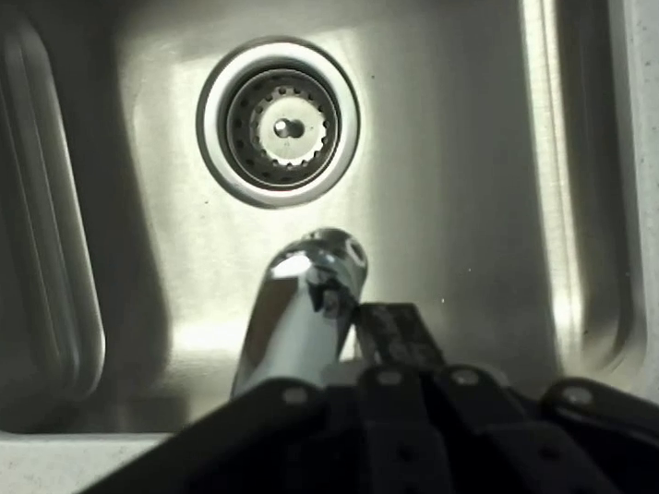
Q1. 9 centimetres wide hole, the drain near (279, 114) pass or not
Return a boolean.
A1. False

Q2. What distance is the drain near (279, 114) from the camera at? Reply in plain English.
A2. From where the picture was taken, the drain near (279, 114) is about 49 centimetres away.

